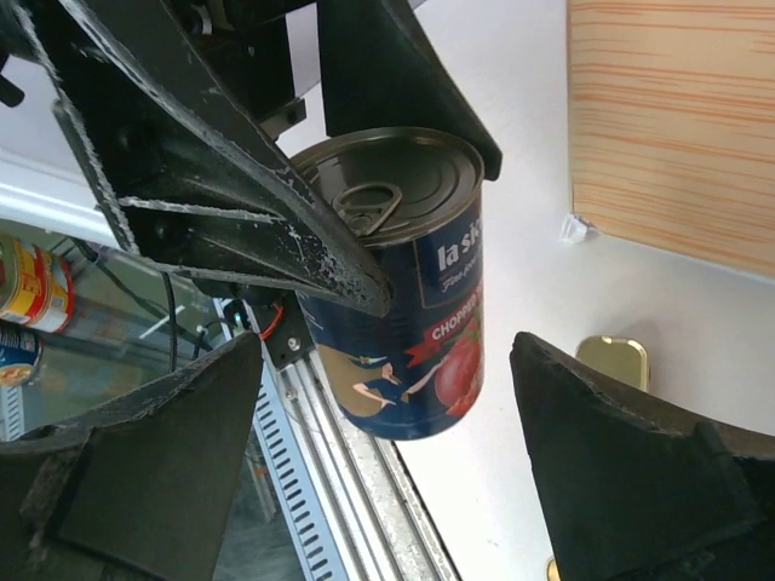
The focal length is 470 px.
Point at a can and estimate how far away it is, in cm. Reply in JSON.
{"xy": [402, 184], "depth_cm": 14.8}
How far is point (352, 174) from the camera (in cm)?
15.5
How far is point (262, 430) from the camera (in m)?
0.49
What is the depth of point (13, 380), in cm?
68.6
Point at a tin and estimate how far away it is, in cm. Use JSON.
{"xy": [36, 283], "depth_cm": 63.0}
